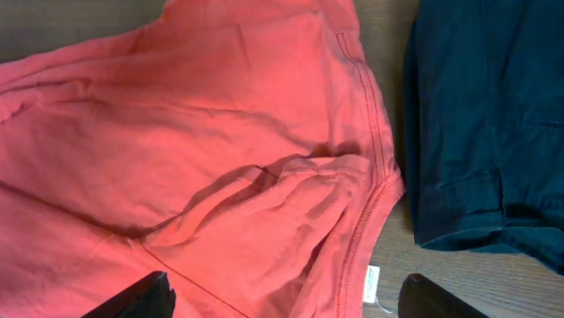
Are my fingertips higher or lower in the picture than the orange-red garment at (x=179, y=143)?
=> Lower
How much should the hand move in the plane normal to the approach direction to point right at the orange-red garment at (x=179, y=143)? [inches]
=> Left 4.4 inches; down 1.8 inches
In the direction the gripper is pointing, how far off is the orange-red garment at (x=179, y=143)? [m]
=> Roughly 0.249 metres
